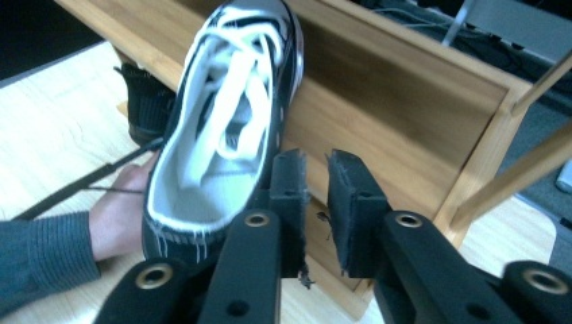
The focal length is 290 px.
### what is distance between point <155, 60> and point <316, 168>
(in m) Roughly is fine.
0.18m

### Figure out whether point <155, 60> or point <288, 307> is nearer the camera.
point <155, 60>

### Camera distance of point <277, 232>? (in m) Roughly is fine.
0.07m

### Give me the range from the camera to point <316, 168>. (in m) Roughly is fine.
0.21m

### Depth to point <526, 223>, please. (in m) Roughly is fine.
0.41m

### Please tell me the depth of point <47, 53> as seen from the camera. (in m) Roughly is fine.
0.61m

